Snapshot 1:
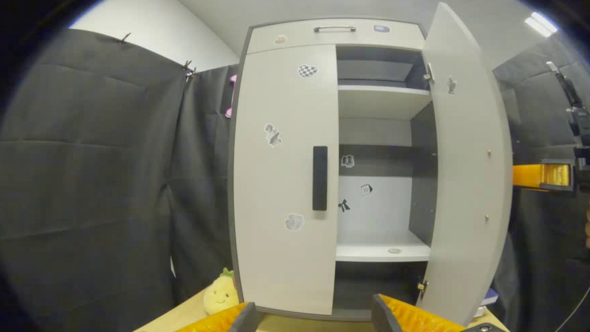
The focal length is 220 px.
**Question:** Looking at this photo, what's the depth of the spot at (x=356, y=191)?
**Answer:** 75.3 cm.

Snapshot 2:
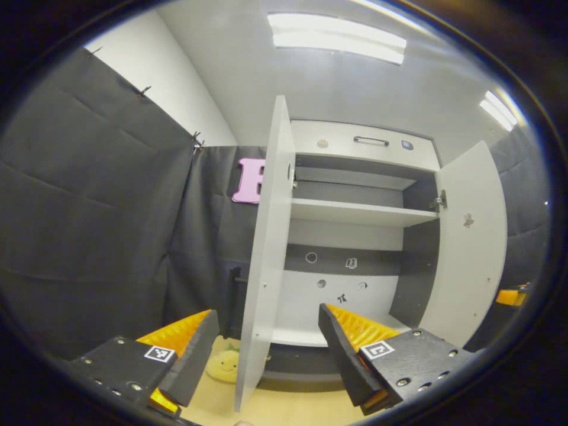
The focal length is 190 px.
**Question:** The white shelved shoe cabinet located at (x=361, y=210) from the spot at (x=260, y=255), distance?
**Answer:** 35.3 cm.

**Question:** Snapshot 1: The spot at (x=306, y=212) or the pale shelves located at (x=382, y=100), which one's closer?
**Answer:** The spot at (x=306, y=212).

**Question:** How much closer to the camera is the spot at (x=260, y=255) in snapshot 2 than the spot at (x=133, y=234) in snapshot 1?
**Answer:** 53.2 cm.

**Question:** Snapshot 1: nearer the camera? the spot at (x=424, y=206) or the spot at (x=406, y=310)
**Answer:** The spot at (x=406, y=310).

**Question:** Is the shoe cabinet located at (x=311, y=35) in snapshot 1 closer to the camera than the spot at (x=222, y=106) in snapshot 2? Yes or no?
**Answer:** Yes.

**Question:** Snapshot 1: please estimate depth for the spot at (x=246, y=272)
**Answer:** 50.0 cm.

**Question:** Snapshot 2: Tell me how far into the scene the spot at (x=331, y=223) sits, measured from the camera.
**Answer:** 75.9 cm.

